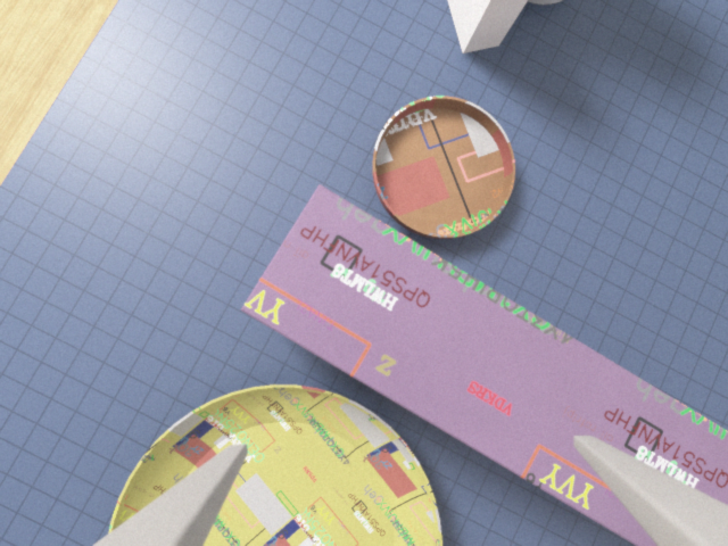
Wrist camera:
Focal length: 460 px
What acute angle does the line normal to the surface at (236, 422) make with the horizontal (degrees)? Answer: 58 degrees
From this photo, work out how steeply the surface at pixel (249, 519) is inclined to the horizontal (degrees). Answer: 0 degrees
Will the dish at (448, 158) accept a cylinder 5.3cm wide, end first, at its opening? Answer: yes
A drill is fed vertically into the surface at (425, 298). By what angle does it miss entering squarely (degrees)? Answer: 0 degrees
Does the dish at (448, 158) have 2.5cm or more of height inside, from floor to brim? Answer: no
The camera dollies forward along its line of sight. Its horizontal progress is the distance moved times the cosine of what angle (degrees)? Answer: 84 degrees
